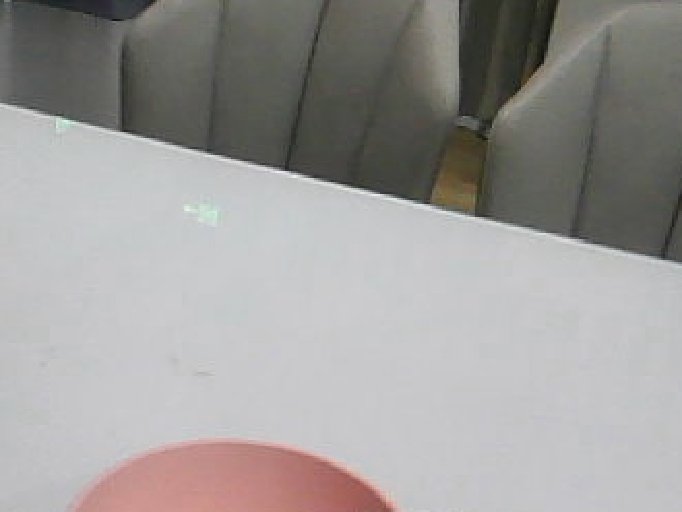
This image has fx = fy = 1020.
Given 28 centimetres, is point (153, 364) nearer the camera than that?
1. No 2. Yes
1
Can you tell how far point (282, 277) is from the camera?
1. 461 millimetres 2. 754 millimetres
2
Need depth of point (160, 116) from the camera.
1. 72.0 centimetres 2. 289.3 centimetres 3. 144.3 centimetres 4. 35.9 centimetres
3
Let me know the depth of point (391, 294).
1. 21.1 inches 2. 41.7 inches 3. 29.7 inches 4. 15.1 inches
3
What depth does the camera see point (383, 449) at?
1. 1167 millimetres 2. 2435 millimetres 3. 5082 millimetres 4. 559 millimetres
4
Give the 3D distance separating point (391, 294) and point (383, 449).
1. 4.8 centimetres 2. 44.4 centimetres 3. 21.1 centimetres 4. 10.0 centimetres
3
